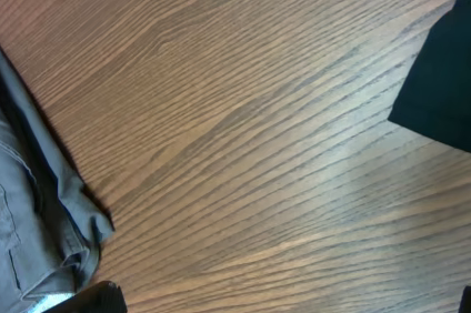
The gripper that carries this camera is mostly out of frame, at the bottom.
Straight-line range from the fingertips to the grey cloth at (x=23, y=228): 0.399 meters.
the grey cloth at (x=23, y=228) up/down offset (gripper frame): Down: 0.141 meters.
